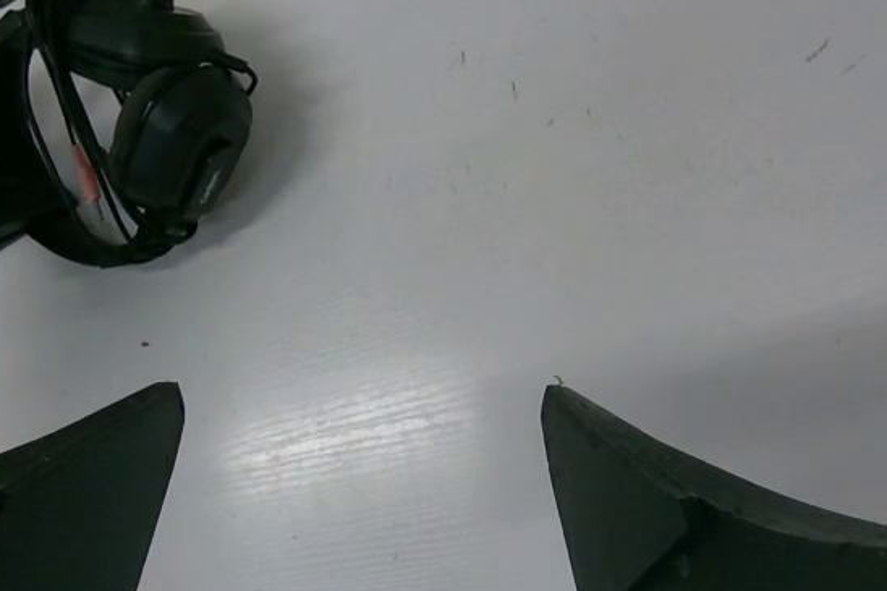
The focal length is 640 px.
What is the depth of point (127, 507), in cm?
11.8
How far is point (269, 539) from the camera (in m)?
0.37
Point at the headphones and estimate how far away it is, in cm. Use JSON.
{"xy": [101, 25], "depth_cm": 32.6}
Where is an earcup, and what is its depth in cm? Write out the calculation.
Pixel: (183, 122)
Edges: (155, 207), (204, 66)
Size in the image = sqrt((204 - 155)^2 + (207 - 66)^2) = 149 px
Actual size: about 7.8 cm
Depth = focal length * actual size / size in the image = 640 * 7.8 / 149 = 33.5 cm
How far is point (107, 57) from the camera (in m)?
0.33
